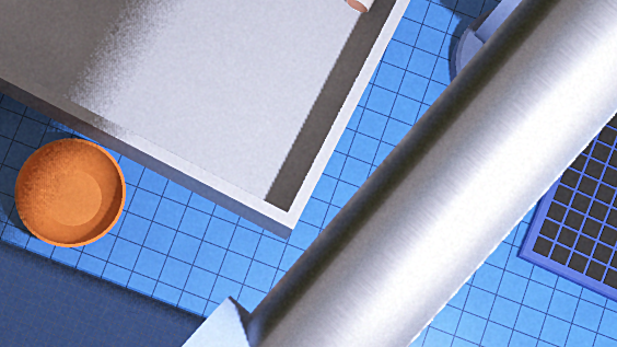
**Estimate the distance from the camera to the bowl @ (70,193). Tell me briefly.**
About 116.9 cm from the camera.

**distance from camera to the point at (33,94)? Tell me briefly.**
About 111.2 cm.

**The point at (551,230) — depth? Tell me briefly.**
That's 120.0 cm.

**Could you check if the point at (154,196) is closer to the camera than 88 cm? (yes/no)**
No.

**I need to know if the point at (182,129) is closer than 70 cm to the camera. (yes/no)**
No.

**Say how far the point at (551,230) is from the bowl @ (70,193). Tell me briefly.**
Just about 47.8 cm.

